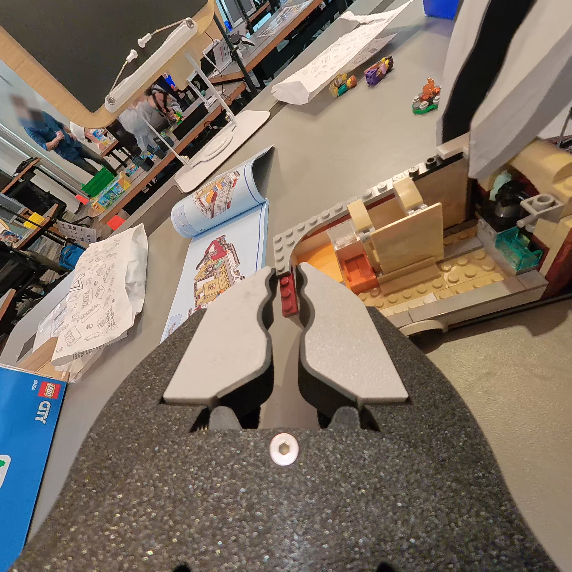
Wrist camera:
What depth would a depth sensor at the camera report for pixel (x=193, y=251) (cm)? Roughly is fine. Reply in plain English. In this image, the depth of pixel (x=193, y=251) is roughly 32cm.
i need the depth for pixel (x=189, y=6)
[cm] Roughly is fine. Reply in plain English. In this image, the depth of pixel (x=189, y=6) is roughly 41cm.
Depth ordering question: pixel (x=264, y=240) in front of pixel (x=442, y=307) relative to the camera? Nope.
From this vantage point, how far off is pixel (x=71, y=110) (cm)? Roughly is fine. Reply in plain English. From the lens, pixel (x=71, y=110) is about 41cm away.
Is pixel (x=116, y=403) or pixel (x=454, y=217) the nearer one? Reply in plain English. For pixel (x=116, y=403) versus pixel (x=454, y=217), closer to the camera is pixel (x=116, y=403).
